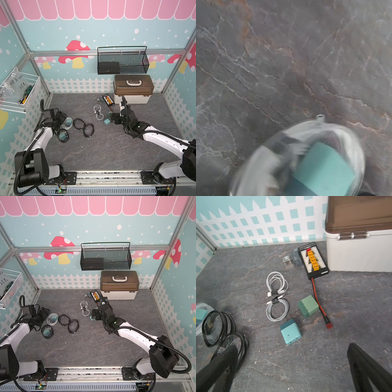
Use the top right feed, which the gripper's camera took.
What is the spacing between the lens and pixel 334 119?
0.221 m

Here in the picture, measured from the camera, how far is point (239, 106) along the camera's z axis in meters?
0.187

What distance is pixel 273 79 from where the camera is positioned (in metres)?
0.198

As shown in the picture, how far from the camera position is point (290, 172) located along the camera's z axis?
16.3 cm

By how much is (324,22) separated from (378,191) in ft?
0.600

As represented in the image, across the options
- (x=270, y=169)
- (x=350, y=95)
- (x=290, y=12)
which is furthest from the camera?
(x=350, y=95)

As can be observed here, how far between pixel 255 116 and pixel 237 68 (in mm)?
38

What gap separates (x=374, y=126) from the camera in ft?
0.791

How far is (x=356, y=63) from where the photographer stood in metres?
0.235

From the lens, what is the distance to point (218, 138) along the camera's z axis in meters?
0.180

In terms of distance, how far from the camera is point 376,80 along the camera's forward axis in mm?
246

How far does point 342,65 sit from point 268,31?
78 mm

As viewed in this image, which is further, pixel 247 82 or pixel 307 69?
pixel 307 69

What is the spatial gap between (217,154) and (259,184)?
41 millimetres

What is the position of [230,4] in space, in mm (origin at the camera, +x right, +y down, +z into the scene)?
(-46, -67, 189)

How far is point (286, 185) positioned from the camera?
0.529 feet

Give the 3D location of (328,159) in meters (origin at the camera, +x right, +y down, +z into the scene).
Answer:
(0.028, 0.046, 0.175)

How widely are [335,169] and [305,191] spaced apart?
1.14 inches

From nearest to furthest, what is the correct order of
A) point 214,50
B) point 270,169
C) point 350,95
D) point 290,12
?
point 270,169, point 214,50, point 290,12, point 350,95

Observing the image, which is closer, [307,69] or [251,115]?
[251,115]

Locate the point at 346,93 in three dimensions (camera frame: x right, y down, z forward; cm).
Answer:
(5.5, -0.4, 22.7)
